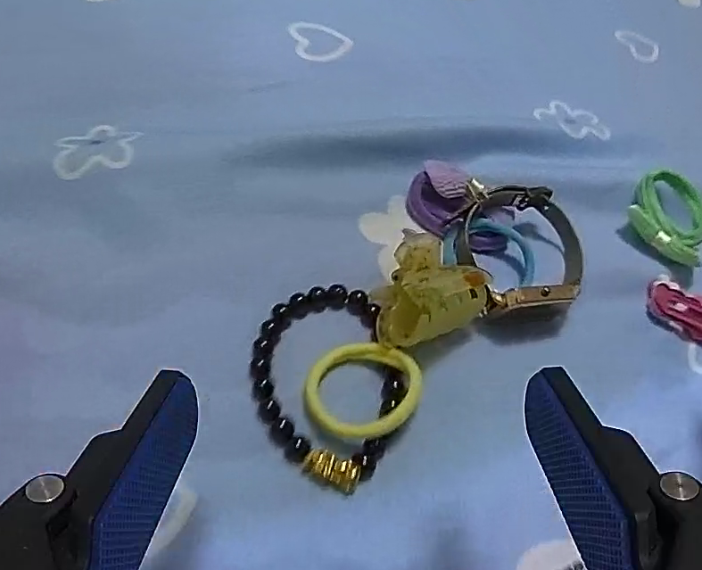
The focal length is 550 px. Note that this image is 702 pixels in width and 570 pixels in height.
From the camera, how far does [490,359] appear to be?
0.20m

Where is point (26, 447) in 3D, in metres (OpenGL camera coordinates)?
(-0.108, -0.057, -0.156)

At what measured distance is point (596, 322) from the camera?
0.711 feet

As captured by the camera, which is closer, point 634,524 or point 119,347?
point 634,524

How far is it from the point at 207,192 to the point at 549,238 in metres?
0.15

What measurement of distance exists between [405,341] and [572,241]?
0.303 ft

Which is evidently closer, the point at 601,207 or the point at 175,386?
the point at 175,386

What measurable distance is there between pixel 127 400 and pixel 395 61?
0.726ft

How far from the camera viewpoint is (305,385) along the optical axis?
0.18 meters

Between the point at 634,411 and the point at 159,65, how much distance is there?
274 mm

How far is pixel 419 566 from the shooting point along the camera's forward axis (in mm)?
157

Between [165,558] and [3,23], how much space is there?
0.995ft

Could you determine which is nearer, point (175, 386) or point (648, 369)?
point (175, 386)

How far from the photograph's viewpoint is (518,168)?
0.25 m

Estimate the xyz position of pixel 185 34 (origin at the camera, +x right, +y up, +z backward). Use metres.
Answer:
(-0.092, 0.136, -0.270)

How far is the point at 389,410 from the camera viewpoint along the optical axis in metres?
0.18

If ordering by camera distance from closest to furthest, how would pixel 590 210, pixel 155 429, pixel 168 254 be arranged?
pixel 155 429 → pixel 168 254 → pixel 590 210

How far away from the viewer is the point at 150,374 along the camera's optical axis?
178 millimetres

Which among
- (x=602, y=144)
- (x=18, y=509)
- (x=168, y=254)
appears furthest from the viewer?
(x=602, y=144)

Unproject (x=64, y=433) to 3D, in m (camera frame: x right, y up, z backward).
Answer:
(-0.095, -0.051, -0.161)

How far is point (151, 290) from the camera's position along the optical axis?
193 millimetres

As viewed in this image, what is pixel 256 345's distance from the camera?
0.19m

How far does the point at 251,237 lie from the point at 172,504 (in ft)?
0.34
